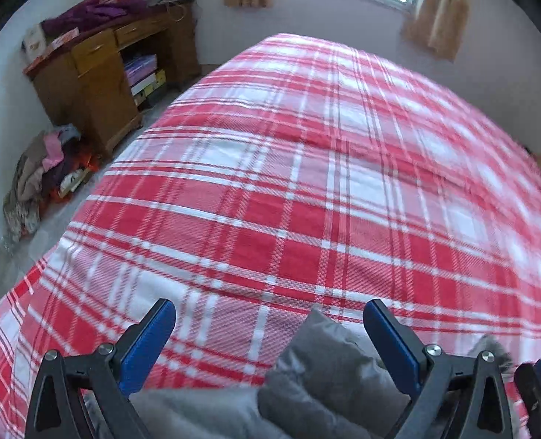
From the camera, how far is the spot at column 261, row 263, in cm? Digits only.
17.3
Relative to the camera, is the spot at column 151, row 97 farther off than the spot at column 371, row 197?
yes
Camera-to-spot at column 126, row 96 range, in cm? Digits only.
93.8
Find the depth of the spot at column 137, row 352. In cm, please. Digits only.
6.4
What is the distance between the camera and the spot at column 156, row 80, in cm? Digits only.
119.1
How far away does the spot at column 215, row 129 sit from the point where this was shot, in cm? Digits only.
26.2
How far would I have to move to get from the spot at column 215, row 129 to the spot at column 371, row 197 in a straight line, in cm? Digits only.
19.7
